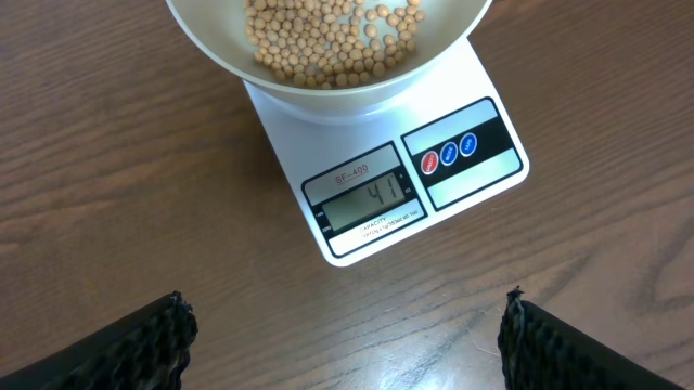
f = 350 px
Input: Going 300 mm along the direction the fingers point: short of the scale @ 394,164 still? Format: JSON
Output: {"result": false}
Input: By how much, and which way, is the white bowl @ 210,20 off to the side of the gripper in mm? Format: JSON Positive means left.
Output: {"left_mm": 77}
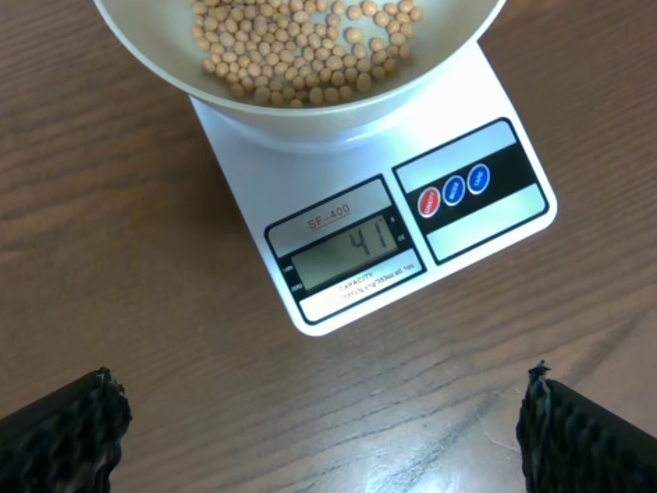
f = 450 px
Input: Going 200 mm along the direction the fingers point: short of the white bowl @ 148,18 still? Format: JSON
Output: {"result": false}
Input: By how much, and which way, is the scale @ 380,206 off to the side of the gripper in mm? Format: JSON Use signs: + is left.
Output: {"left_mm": -29}
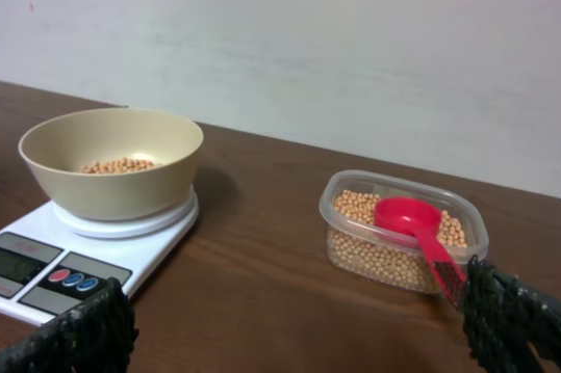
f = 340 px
Input: Going 500 mm along the direction the fingers point: short of the bowl @ 86,137 still? Format: JSON
Output: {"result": false}
Input: By how much, and which way, is the small red plastic measuring scoop @ 406,215 off to the side of the gripper in mm? Format: JSON Positive means left.
Output: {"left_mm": -121}
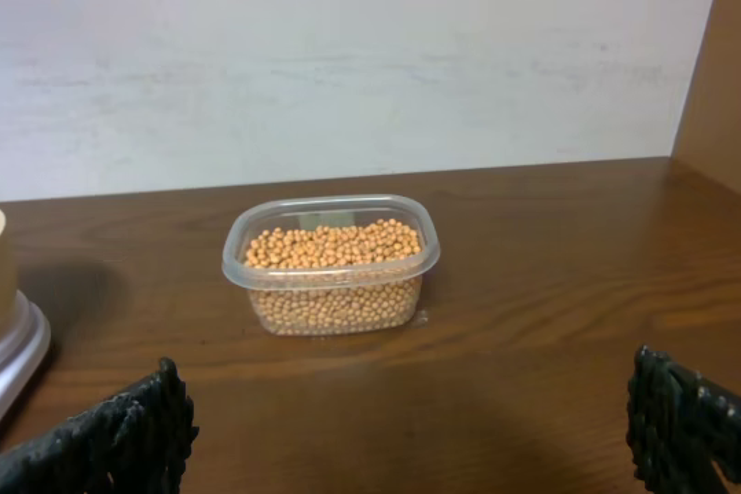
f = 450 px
Input: Going 73 mm along the direction the fingers point: short of the scale @ 0,365 still? Format: JSON
Output: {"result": true}
Input: By how much, and which way, is the scale @ 0,365 off to the side of the gripper in mm? Format: JSON Positive means left.
Output: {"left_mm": 261}
